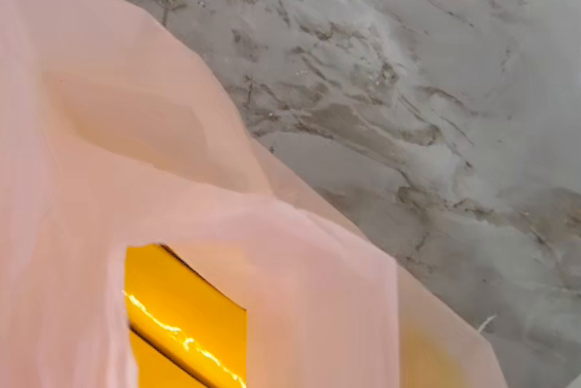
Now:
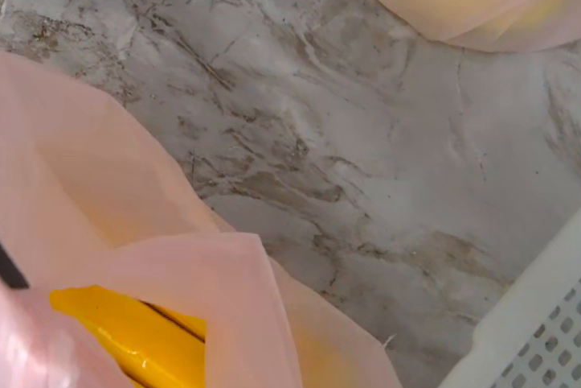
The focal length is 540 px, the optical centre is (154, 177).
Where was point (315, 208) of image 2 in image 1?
[402, 153]
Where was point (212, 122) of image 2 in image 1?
[275, 39]
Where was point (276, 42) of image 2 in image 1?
out of view
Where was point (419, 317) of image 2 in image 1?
[529, 295]
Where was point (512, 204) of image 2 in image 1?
out of view
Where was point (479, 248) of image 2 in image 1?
out of view
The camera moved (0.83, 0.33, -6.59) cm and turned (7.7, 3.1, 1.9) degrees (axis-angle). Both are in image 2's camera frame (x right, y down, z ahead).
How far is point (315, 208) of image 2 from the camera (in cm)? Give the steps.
Match in image 1: (402, 153)
Lens distortion: small
Corrected for the turn = (402, 153) rotated by (-7.7, -3.1, -1.9) degrees = (368, 218)
Shift in x = 368 − 315 = 53 px
Pixels from centre = 368 − 154 = 214 px
Depth = (focal length × move right − pixels from centre × move ahead) / shift = (540 × 0.83 − 214 × (-6.59)) / 53 = (448.2 − (-1410.26)) / 53 = 1858.46 / 53 = 35.1 cm
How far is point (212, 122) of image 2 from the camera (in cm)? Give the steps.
Match in image 1: (275, 39)
Lens distortion: small, but non-square pixels can throw off triangulation
Depth by eye ≈ 36.4 cm
